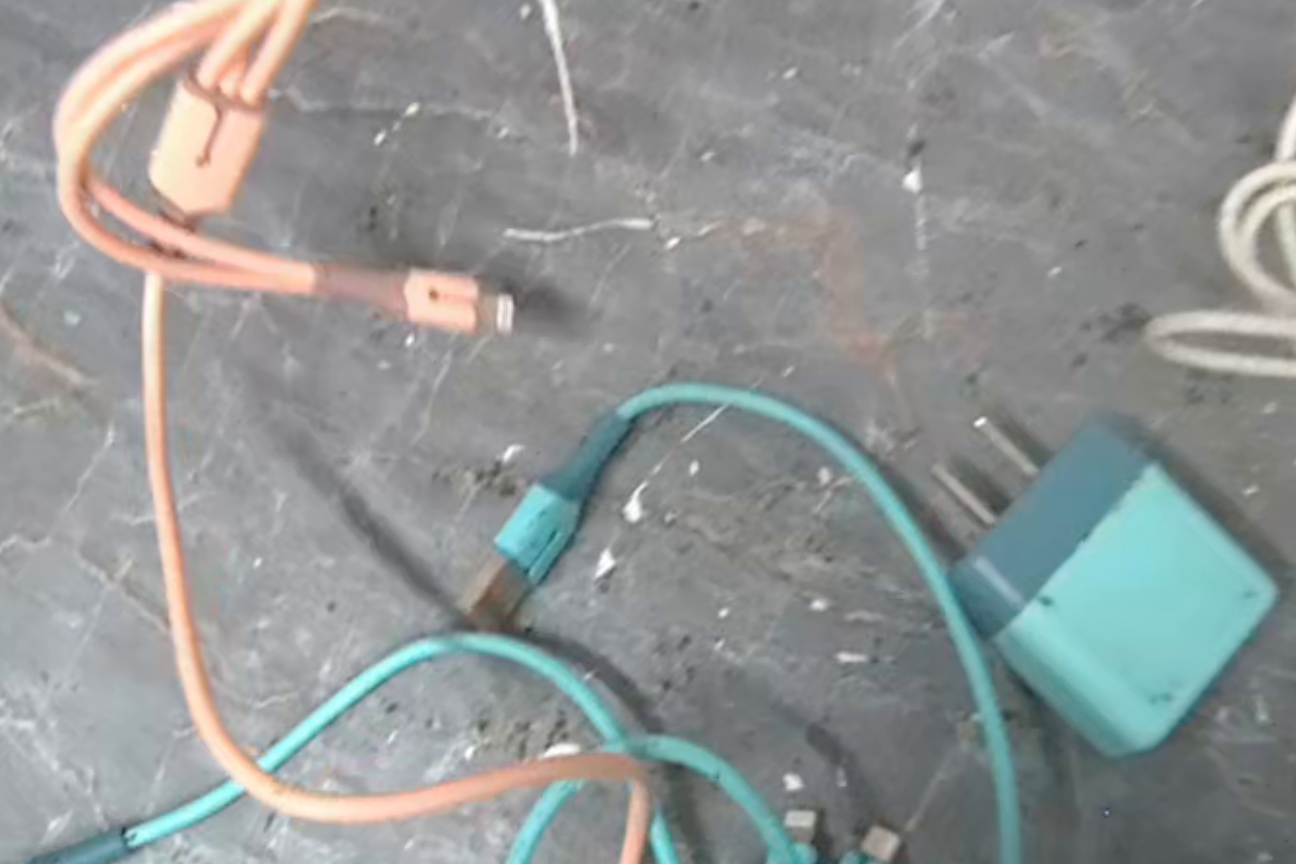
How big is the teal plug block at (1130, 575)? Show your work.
Physical span ≈ 4.8 cm
Endpoints: (1025, 690), (1208, 492)
Apparent span = √((1208 − 1025)² + (690 − 492)²) = 270 px
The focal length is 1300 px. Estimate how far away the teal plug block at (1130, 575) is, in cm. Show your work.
Depth = focal length × physical span ÷ apparent span = 1300 × 4.8 ÷ 270 = 23.1 cm
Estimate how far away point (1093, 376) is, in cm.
27.6
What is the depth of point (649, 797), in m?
0.25
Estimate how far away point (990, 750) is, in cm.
25.4
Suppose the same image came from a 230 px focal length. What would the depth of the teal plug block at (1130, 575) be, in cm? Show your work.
Depth = focal length × physical span ÷ apparent span = 230 × 4.8 ÷ 270 = 4.1 cm
